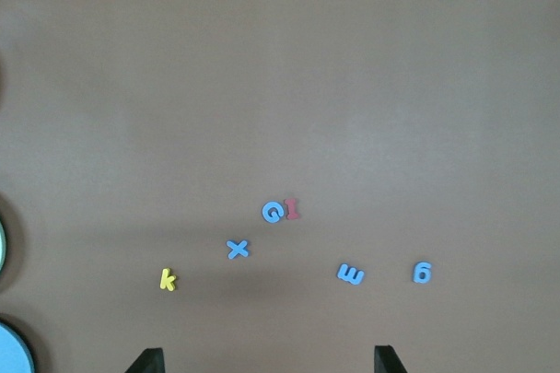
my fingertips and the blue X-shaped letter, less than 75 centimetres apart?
yes
